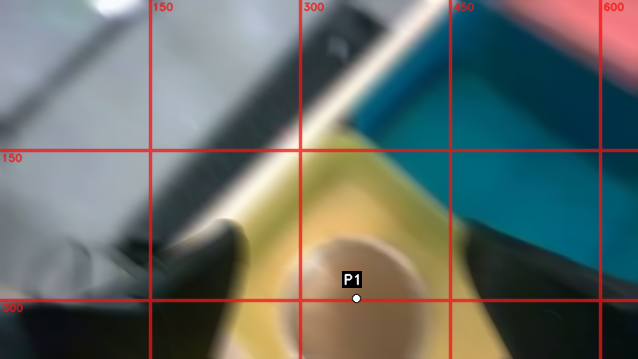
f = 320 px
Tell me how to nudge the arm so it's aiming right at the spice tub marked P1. right by 3 millimetres; down by 29 millimetres
